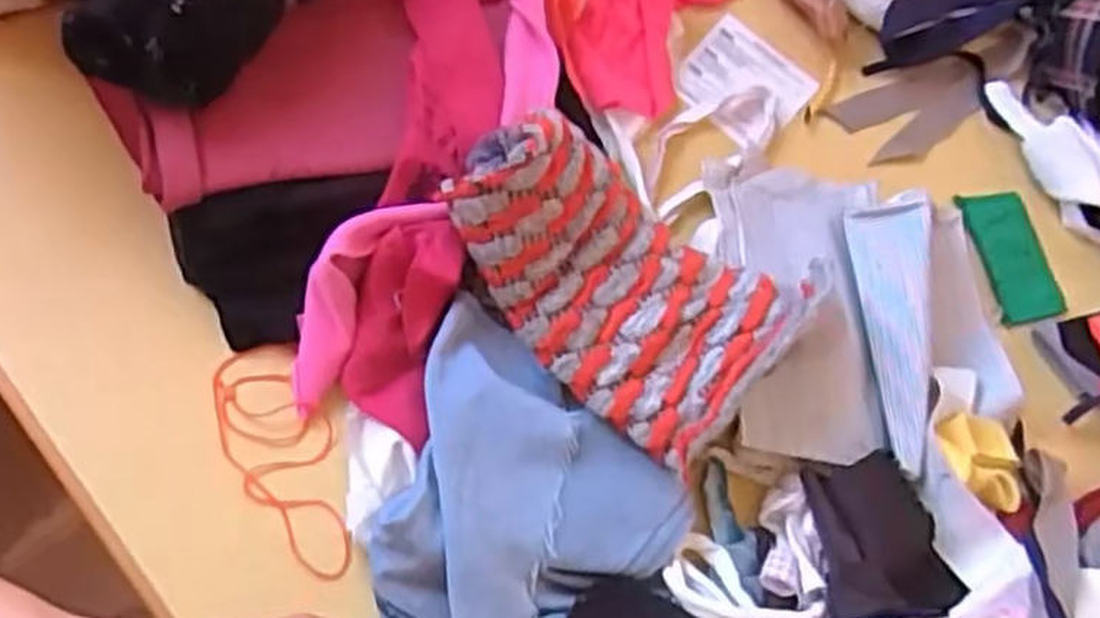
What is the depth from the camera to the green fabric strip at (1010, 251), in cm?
76.7
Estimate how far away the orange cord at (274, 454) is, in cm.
63.6
